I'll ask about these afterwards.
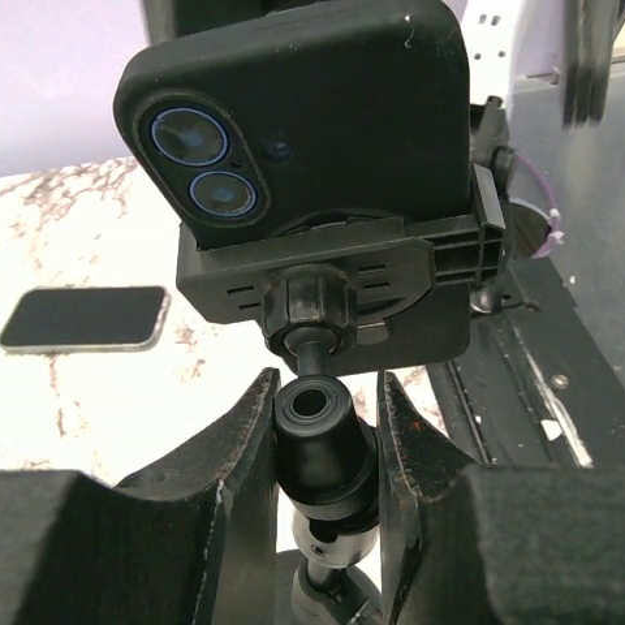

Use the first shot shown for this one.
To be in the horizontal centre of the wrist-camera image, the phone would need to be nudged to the right.
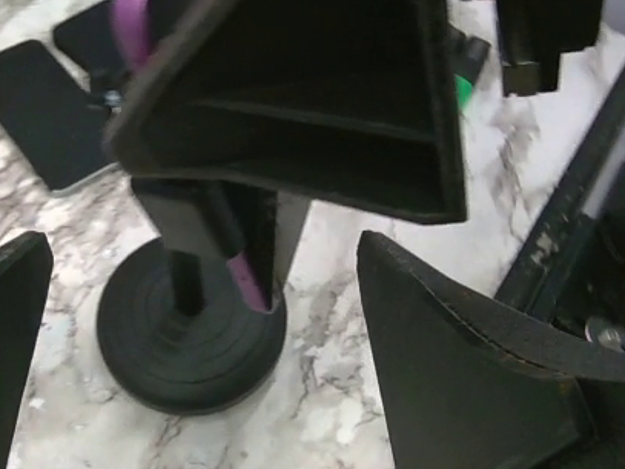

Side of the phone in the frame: left.
